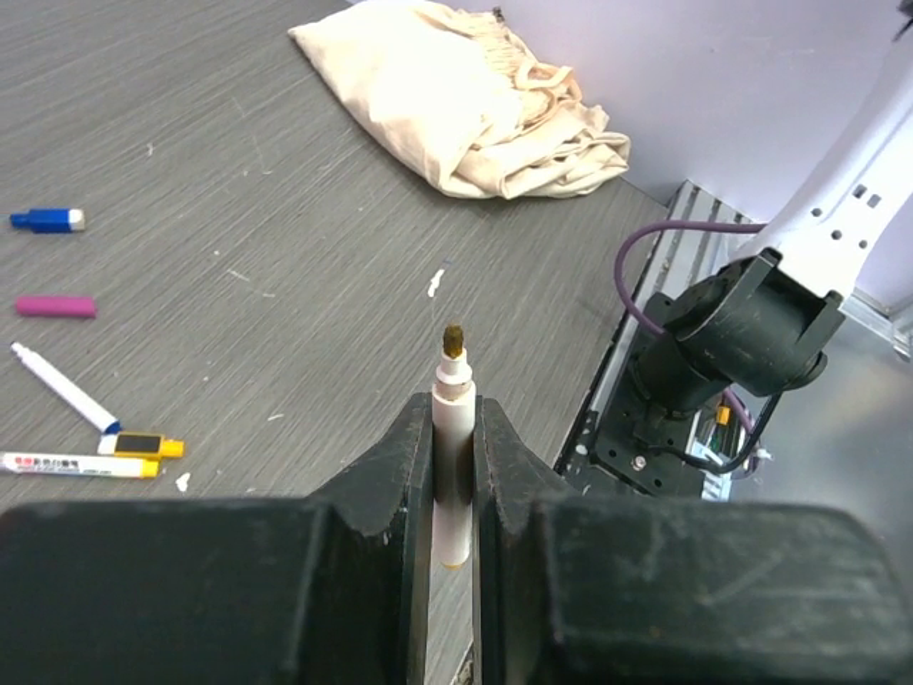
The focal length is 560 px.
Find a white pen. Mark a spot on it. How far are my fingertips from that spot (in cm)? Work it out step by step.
Where the fingertips would meet: at (448, 408), depth ≈ 14.9 cm
White pen: at (96, 414), depth ≈ 31.7 cm
Forward = object depth - fingertip depth = 31.7 - 14.9 = 16.8 cm
Right of the fingertips ≈ -20.4 cm
Down from the fingertips ≈ 2.3 cm
Total distance = √(forward² + right² + down²) = √(16.8² + (-20.4)² + 2.3²) = 26.5 cm
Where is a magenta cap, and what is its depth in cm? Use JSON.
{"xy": [30, 306], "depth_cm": 33.6}
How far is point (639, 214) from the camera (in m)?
0.599
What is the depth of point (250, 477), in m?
0.333
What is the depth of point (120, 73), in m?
0.467
